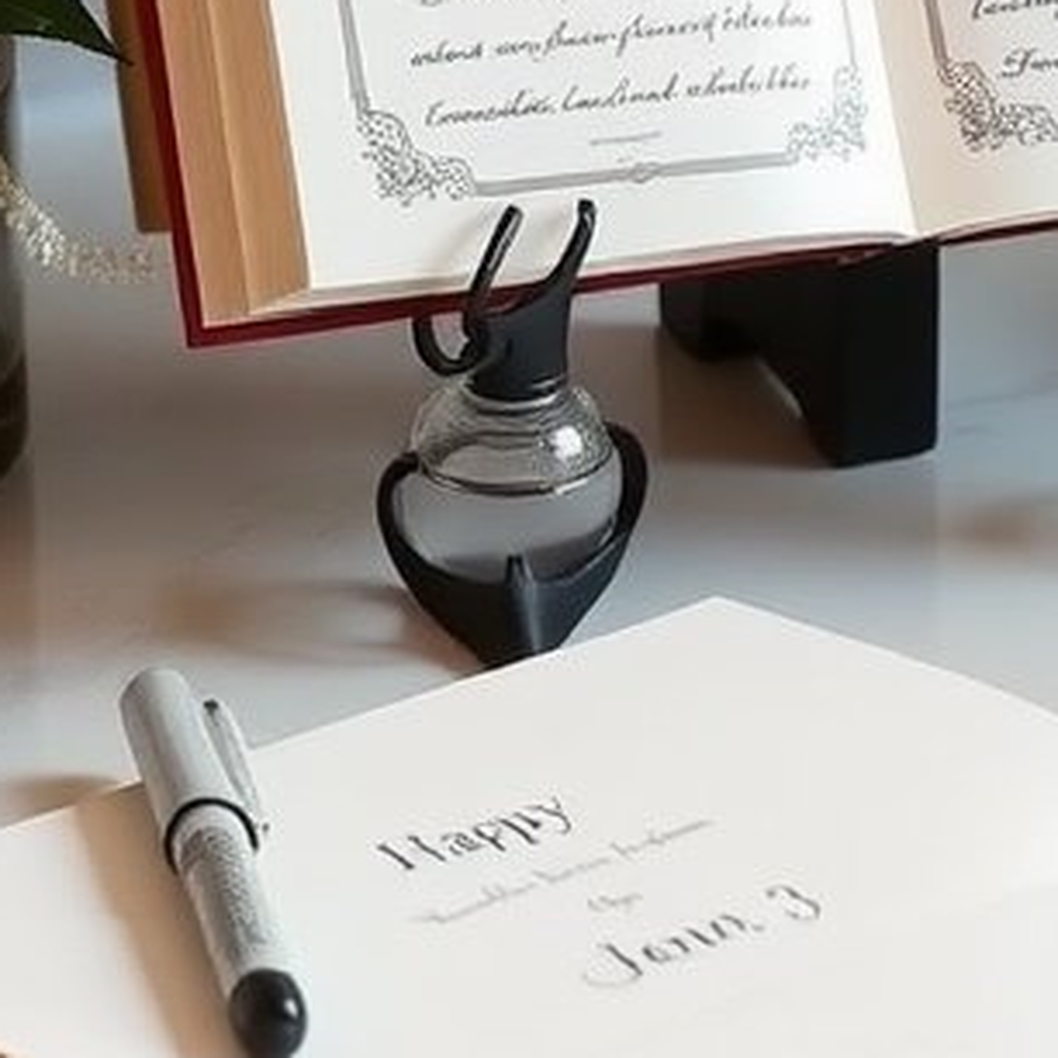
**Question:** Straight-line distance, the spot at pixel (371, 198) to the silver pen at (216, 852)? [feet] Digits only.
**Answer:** 0.6

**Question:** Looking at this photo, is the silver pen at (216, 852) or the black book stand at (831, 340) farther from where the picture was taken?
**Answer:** black book stand

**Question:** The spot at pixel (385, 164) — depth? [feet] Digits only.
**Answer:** 4.6

